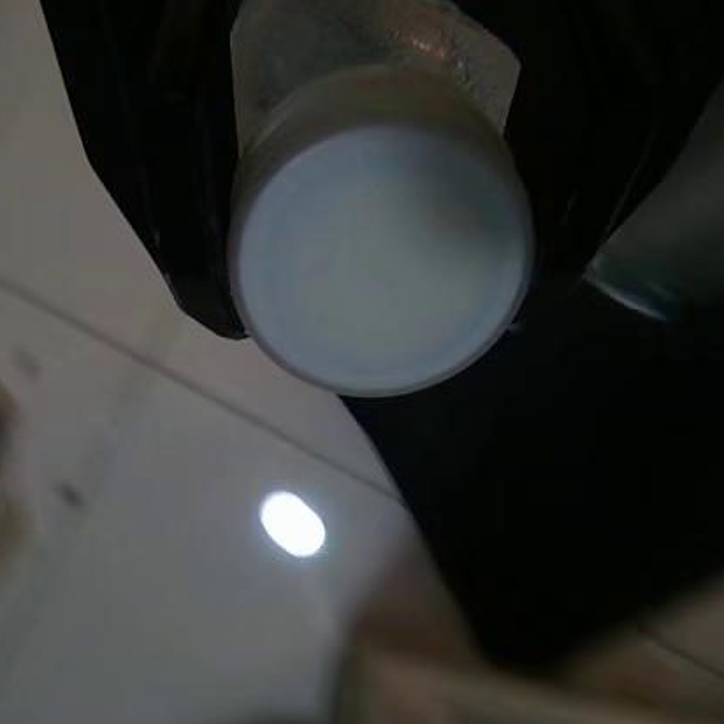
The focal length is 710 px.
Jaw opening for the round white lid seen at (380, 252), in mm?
32 mm

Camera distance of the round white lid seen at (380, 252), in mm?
75 mm

